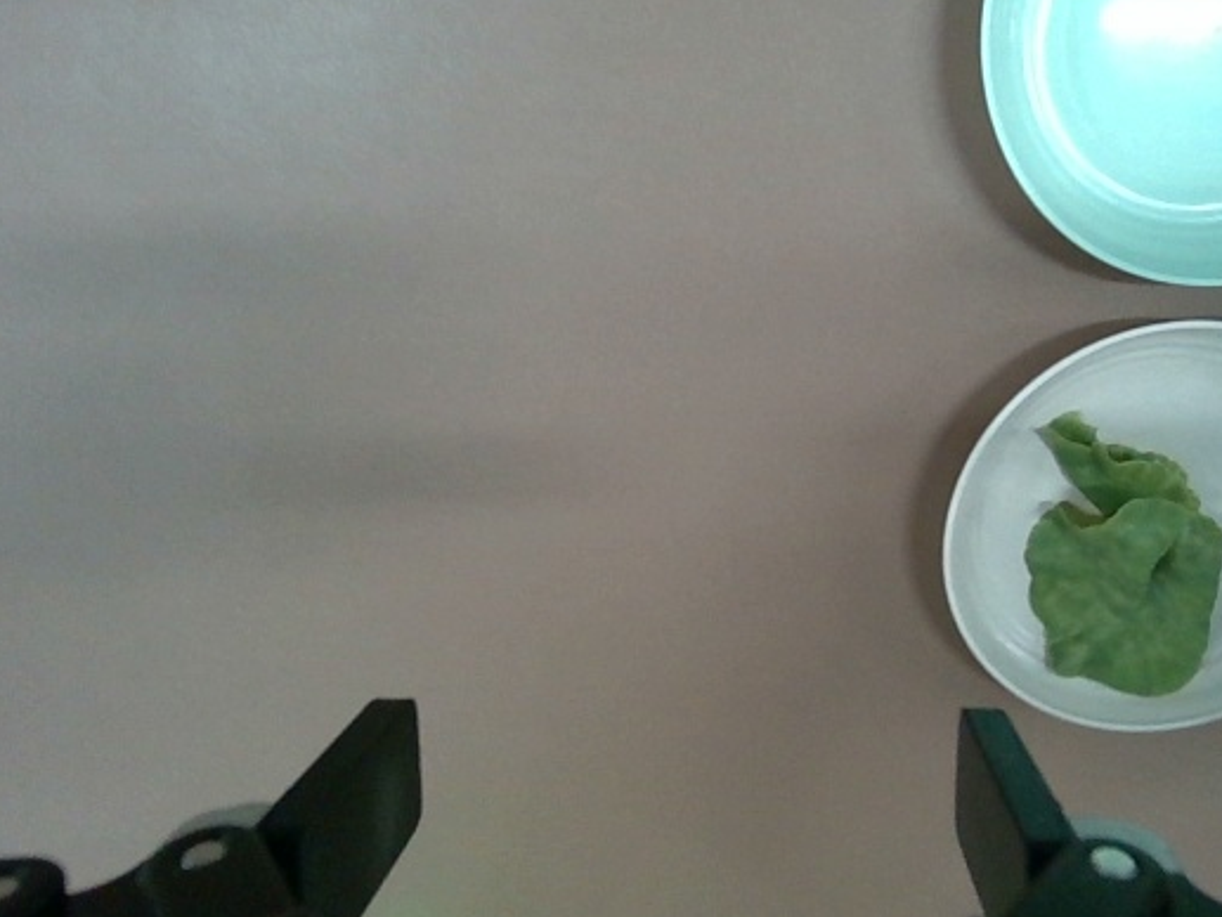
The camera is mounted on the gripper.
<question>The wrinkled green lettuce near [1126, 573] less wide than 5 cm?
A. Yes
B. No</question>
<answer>B</answer>
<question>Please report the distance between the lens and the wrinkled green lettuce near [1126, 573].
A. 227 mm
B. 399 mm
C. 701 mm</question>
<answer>B</answer>
